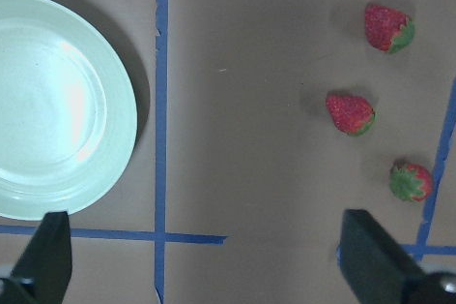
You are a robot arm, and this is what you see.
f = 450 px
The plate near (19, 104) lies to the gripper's left.
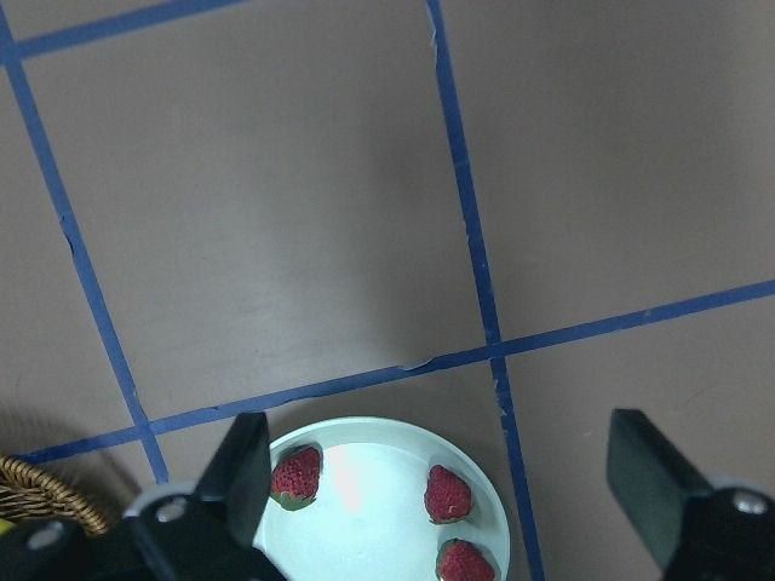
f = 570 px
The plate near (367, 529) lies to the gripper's left.
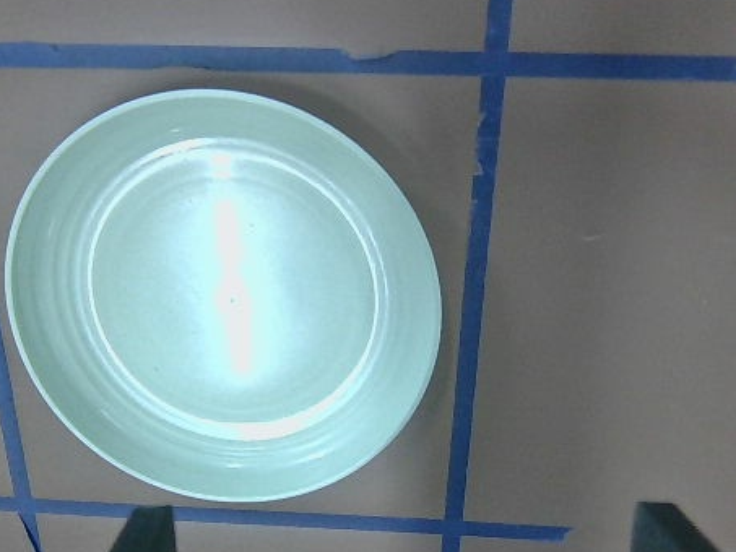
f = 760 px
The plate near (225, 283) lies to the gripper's left.
